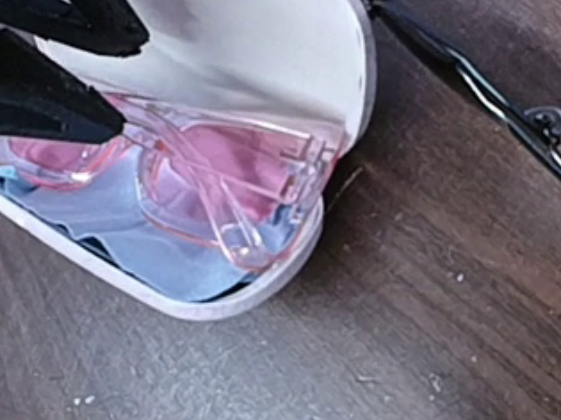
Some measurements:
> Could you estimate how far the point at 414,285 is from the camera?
16.7 cm
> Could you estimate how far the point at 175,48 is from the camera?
19.2 cm
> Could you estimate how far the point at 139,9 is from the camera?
19.2 cm
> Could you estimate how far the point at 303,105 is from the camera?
17.3 cm
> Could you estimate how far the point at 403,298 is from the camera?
16.7 cm
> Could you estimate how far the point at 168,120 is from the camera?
19.1 cm
